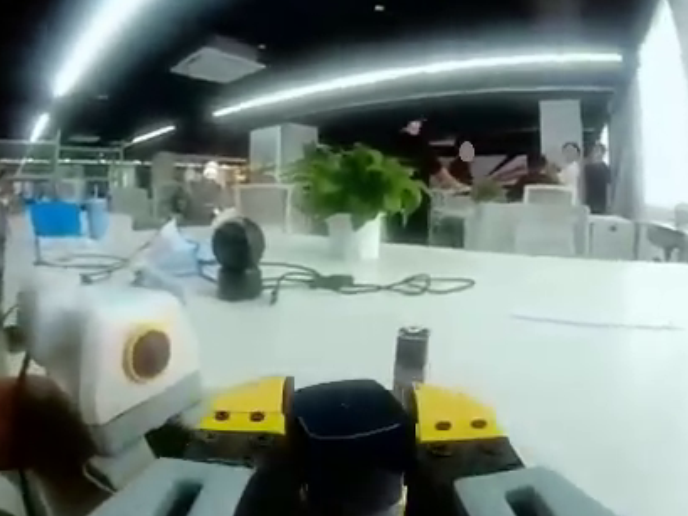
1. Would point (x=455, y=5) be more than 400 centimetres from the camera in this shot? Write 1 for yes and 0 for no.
0
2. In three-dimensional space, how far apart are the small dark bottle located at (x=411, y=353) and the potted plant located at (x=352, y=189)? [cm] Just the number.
67.7
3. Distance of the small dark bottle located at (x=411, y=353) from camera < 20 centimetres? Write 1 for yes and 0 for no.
0
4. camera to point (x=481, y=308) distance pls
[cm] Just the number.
57.2
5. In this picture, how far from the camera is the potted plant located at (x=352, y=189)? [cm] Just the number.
88.8
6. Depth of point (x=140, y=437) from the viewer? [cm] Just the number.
13.0
